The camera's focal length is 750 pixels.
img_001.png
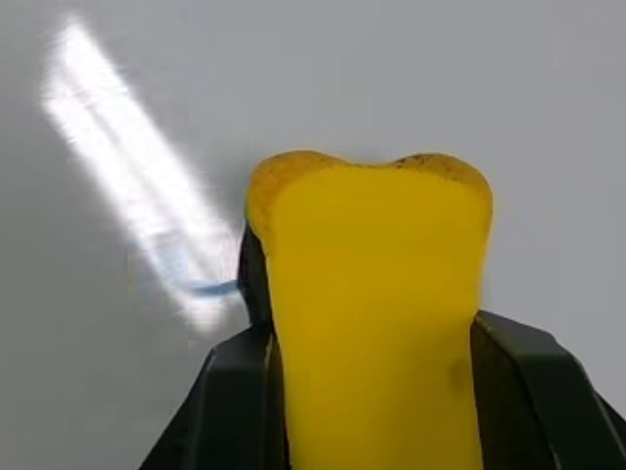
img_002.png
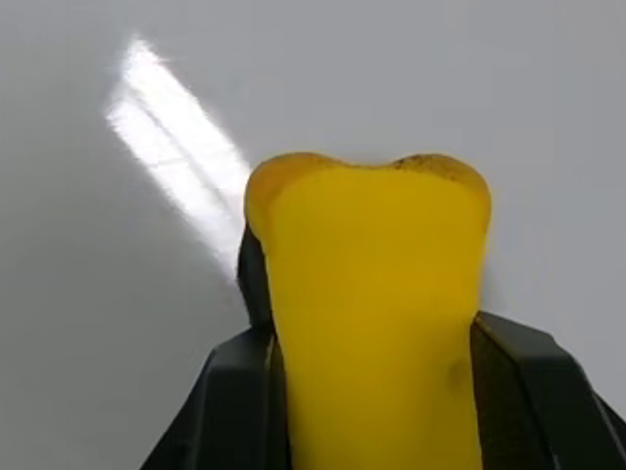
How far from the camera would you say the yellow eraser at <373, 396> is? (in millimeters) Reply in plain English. Along the camera's viewing axis, the yellow eraser at <373, 396> is 92 millimetres out.
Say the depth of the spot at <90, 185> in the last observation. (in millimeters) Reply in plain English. Relative to the camera, the spot at <90, 185> in the last observation sits at a depth of 138 millimetres.
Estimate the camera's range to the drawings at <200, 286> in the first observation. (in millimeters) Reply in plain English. The distance from the camera to the drawings at <200, 286> in the first observation comes out to 118 millimetres.
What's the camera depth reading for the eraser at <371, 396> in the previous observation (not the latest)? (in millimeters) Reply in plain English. Measured from the camera, the eraser at <371, 396> in the previous observation (not the latest) is 90 millimetres away.
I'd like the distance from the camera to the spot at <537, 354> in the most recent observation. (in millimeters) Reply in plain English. The camera is separated from the spot at <537, 354> in the most recent observation by 80 millimetres.
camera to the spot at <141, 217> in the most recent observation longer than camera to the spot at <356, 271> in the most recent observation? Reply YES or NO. YES.
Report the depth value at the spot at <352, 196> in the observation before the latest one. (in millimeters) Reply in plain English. From where the picture was taken, the spot at <352, 196> in the observation before the latest one is about 98 millimetres away.
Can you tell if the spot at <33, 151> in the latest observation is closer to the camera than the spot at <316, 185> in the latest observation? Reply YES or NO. NO.
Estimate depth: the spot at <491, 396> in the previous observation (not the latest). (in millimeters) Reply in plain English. Along the camera's viewing axis, the spot at <491, 396> in the previous observation (not the latest) is 85 millimetres out.
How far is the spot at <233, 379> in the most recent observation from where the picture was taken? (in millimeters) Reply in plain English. Measured from the camera, the spot at <233, 379> in the most recent observation is 76 millimetres away.
